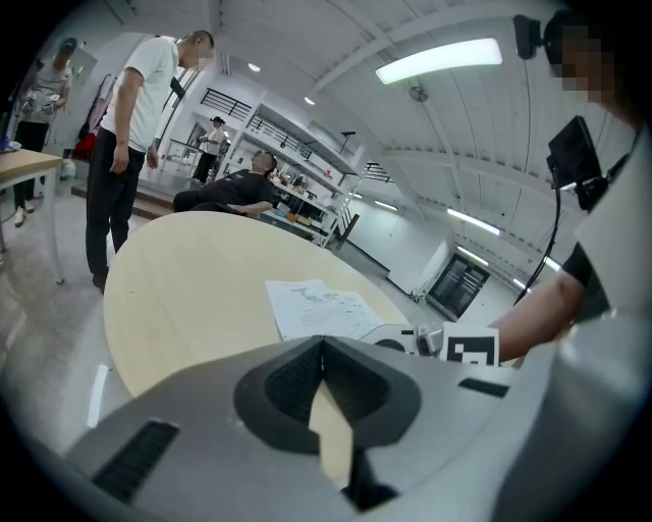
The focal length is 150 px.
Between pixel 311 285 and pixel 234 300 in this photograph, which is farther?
pixel 311 285

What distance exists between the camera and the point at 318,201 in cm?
251.3

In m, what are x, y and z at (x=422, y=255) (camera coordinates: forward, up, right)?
(4.351, 0.174, 3.117)

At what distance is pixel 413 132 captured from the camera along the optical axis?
70.77 inches

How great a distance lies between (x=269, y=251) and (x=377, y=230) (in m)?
5.53

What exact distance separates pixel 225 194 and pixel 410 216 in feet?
17.09

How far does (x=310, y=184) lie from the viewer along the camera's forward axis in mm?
5730

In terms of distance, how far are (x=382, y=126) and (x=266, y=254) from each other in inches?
121.30

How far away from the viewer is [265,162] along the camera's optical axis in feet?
4.42

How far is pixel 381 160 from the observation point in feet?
9.57

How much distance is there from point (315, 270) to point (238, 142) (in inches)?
90.60

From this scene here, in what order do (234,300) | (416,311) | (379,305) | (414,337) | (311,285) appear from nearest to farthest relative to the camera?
(414,337) < (234,300) < (311,285) < (379,305) < (416,311)

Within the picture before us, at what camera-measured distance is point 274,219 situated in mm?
2650

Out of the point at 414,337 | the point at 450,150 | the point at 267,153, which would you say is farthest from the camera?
the point at 450,150

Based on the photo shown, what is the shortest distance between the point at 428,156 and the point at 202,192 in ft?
10.46

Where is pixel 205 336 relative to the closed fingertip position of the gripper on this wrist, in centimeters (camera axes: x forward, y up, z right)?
(6.1, -5.3, -17.2)

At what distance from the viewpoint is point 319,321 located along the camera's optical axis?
333 mm

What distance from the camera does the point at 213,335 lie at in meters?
0.18

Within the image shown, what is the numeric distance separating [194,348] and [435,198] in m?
4.77

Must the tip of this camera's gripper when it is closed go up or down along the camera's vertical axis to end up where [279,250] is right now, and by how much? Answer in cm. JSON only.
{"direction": "up", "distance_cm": 9.6}

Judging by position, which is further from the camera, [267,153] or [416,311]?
[416,311]

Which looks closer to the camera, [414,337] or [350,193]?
[414,337]

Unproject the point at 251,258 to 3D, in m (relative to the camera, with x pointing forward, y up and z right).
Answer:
(0.429, 0.007, -0.212)

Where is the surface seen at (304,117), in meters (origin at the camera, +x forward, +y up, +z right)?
(5.757, 6.853, -0.904)

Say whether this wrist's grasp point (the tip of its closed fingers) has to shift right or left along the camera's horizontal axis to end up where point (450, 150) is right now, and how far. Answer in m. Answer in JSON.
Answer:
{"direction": "right", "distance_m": 1.915}

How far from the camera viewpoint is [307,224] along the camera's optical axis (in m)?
2.44

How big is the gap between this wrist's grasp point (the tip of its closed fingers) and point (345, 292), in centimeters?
45.3
